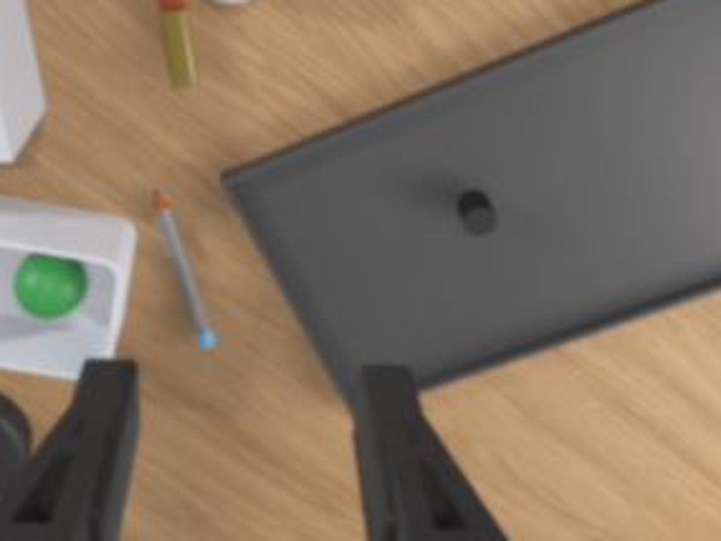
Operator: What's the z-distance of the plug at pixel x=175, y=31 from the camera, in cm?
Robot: roughly 40.3 cm
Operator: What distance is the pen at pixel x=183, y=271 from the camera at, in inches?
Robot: roughly 19.2 in
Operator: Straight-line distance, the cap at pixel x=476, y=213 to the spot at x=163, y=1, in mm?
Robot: roughly 199 mm
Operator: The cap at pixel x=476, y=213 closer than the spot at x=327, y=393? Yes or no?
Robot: yes
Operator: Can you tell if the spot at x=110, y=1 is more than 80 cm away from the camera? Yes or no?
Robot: no
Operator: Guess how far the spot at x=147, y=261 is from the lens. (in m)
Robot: roughly 0.492 m
